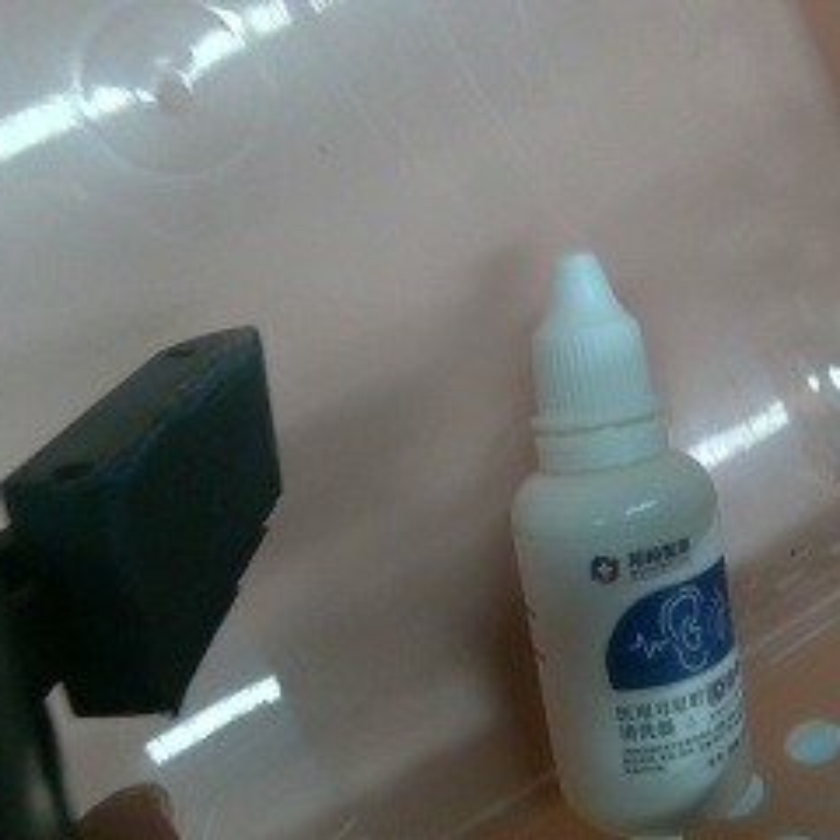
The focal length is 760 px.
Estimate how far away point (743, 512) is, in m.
0.138
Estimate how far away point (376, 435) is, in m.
0.125
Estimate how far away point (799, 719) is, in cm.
12.5
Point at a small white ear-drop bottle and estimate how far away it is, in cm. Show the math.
Position in the image: (631, 586)
Opposite edges: (520, 560), (718, 532)
Size in the image = √((718 − 520)² + (560 − 532)²) = 200 px
Real size ≈ 2.8 cm
Depth = focal length × real size / size in the image = 760 × 2.8 / 200 = 10.6 cm
